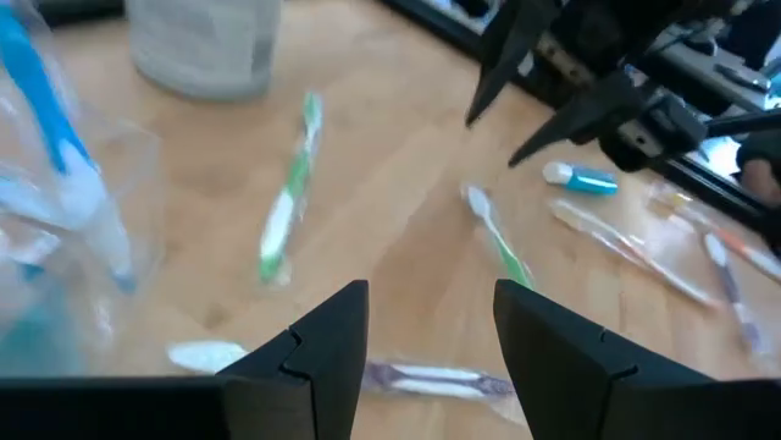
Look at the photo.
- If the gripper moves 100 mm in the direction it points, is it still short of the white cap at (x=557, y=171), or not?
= Yes
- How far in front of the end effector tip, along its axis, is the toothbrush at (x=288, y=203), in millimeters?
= 146
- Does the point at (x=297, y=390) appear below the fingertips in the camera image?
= Yes
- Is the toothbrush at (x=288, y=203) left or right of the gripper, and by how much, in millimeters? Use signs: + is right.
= -78
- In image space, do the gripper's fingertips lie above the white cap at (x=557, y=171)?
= No
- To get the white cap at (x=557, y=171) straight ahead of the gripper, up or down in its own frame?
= down
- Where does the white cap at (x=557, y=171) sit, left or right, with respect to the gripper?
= right
